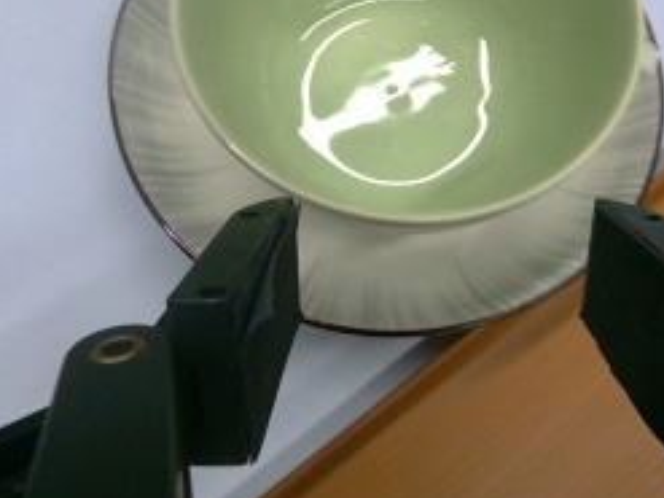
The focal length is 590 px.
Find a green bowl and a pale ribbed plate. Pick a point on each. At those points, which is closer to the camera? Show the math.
Green bowl: at (409, 22), depth ≈ 22.2 cm
Pale ribbed plate: at (393, 278), depth ≈ 18.9 cm
Compare the depths: 18.9 < 22.2
Answer: pale ribbed plate
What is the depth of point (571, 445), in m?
0.19
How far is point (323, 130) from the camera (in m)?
0.21
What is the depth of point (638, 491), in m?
0.18
